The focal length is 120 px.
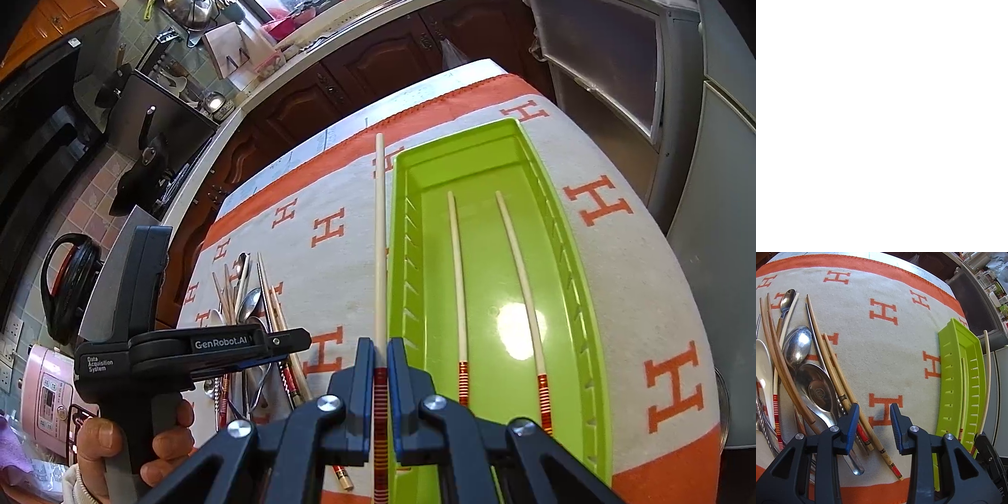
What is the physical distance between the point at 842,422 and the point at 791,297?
18.4cm

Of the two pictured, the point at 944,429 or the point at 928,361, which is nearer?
the point at 944,429

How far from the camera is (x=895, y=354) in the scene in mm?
160

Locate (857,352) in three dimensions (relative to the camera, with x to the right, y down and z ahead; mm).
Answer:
(-30, -31, 142)

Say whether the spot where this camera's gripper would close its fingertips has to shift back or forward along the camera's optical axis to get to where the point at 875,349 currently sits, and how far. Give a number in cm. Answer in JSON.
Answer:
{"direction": "forward", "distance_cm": 1.9}

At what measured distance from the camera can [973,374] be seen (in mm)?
209

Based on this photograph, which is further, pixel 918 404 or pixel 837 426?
pixel 918 404

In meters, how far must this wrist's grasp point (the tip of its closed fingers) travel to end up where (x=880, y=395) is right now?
0.016

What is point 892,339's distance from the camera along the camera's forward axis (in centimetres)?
16.2

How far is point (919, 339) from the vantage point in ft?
0.594

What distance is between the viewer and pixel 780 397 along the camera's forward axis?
99 millimetres

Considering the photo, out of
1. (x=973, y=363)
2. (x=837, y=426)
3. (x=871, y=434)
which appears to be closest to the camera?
(x=837, y=426)

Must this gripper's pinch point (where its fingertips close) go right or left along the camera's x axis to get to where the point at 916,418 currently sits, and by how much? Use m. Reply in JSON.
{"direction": "right", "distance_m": 0.058}

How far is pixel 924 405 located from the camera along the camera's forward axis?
0.167 meters

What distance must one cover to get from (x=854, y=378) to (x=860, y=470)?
0.333ft

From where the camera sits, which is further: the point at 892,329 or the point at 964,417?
the point at 964,417

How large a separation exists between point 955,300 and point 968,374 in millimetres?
260

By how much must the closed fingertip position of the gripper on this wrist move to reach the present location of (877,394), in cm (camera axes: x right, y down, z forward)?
(0.2, -1.1, 1.2)

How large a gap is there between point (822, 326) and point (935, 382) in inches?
7.38

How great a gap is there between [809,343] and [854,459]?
0.135 metres

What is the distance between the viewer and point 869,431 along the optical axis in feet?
0.421

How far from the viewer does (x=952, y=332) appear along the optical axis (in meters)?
0.162

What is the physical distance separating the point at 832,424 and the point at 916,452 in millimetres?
93

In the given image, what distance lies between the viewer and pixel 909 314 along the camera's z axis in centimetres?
18.4

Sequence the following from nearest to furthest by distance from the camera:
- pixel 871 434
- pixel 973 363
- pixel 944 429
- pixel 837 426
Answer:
pixel 837 426 < pixel 871 434 < pixel 944 429 < pixel 973 363

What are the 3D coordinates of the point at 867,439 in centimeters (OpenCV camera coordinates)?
(-1.6, 7.2, 12.6)

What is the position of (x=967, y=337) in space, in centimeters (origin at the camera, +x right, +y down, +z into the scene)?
(18.8, -8.5, 19.9)
